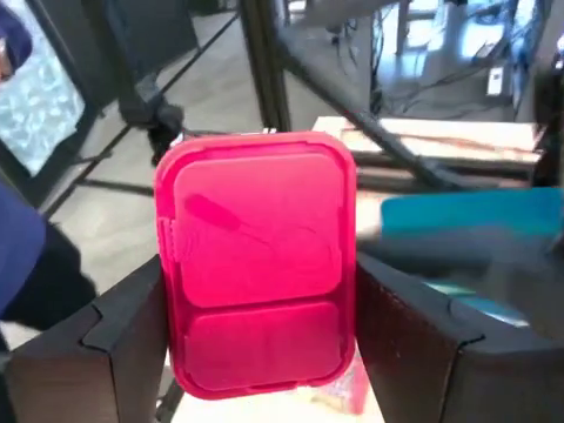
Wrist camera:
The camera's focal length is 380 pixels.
**Question:** How much is the width of the red lid at x=255, y=264? Answer in cm. Format: JSON
**Answer:** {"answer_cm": 4.5}

**Question:** What's the distance from my viewpoint to the red lid at x=255, y=264? Answer in cm. Format: JSON
**Answer:** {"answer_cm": 8.9}

